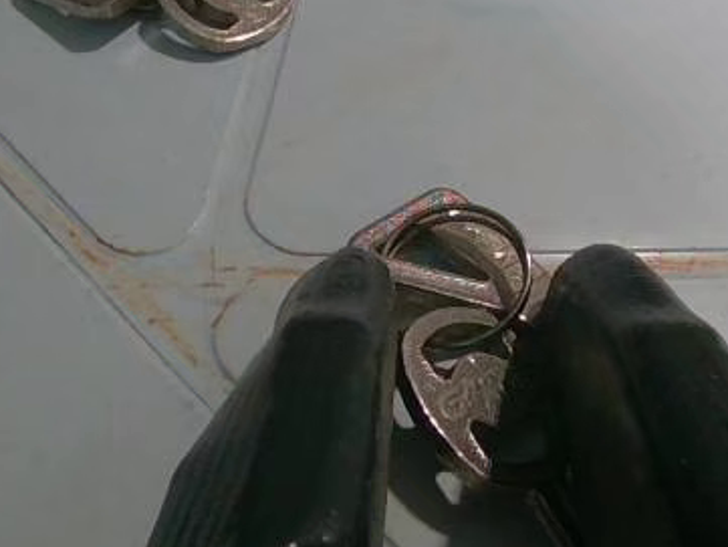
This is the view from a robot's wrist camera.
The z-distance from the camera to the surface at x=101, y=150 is 5.0 inches.
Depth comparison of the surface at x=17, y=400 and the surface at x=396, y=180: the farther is the surface at x=396, y=180.
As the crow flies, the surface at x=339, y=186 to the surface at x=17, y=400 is 2.1 inches.
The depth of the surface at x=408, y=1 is 5.9 inches.
